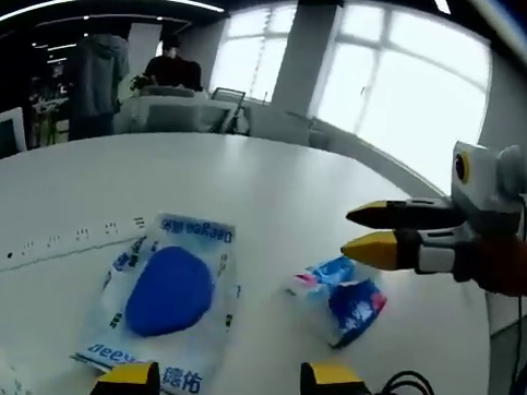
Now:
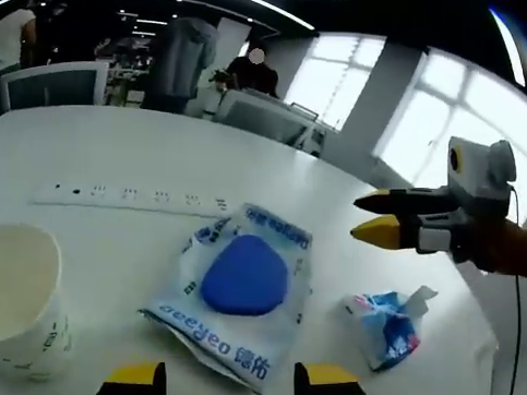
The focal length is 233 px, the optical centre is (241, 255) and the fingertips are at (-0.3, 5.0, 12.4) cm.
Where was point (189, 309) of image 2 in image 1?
[116, 342]
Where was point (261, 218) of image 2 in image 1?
[177, 226]
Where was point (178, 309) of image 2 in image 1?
[105, 345]
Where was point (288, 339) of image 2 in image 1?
[219, 345]
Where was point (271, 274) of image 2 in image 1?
[194, 281]
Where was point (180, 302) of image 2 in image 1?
[107, 337]
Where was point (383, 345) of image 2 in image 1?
[335, 320]
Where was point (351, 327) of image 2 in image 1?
[297, 310]
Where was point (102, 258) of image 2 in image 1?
[40, 313]
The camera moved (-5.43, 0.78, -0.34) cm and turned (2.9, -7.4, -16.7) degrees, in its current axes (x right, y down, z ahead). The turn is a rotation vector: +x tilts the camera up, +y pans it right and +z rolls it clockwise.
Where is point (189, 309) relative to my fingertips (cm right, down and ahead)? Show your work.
Same point in image 1: (116, 342)
Lens distortion: too large to triangulate
Depth ≈ 16.0 cm
Right of the camera ≈ -3.7 cm
Down from the camera ≈ 3.8 cm
From the fingertips = (right, down, depth) - fingertips = (-3.7, 3.8, 16.0) - (-0.3, 5.0, 12.4) = (-3.4, -1.2, 3.6) cm
Between the fingers? no
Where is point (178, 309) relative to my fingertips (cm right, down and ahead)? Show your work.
Same point in image 1: (105, 345)
Lens distortion: too large to triangulate
Depth ≈ 15.6 cm
Right of the camera ≈ -4.4 cm
Down from the camera ≈ 3.8 cm
From the fingertips = (right, down, depth) - fingertips = (-4.4, 3.8, 15.6) - (-0.3, 5.0, 12.4) = (-4.1, -1.2, 3.2) cm
Between the fingers? no
